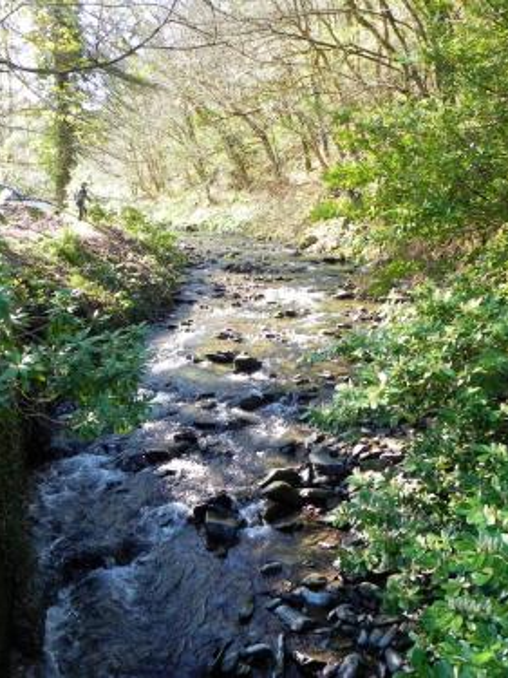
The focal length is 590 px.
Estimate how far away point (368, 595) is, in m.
4.867
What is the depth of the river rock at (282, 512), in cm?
625.0
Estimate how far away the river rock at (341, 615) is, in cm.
471.3
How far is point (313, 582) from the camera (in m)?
5.191
